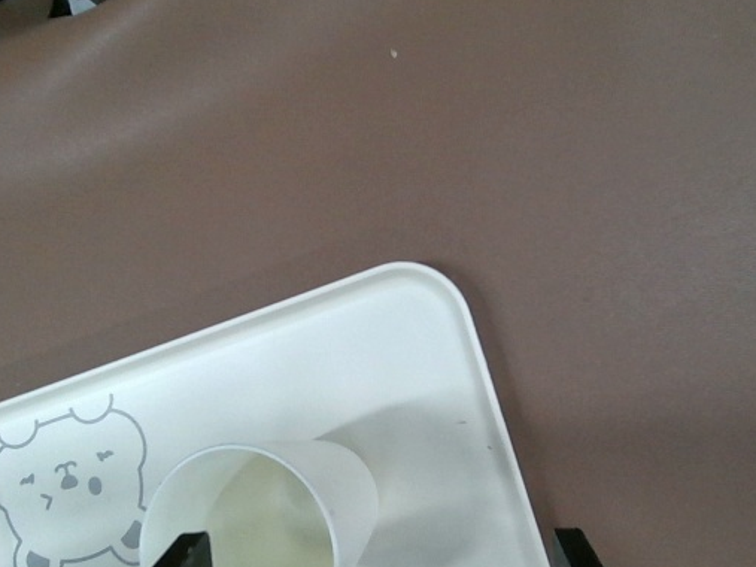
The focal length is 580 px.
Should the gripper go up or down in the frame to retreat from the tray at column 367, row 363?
down

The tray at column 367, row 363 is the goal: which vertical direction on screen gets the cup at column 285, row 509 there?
up

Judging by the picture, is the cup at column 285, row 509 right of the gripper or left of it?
left

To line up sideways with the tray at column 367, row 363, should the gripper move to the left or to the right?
left

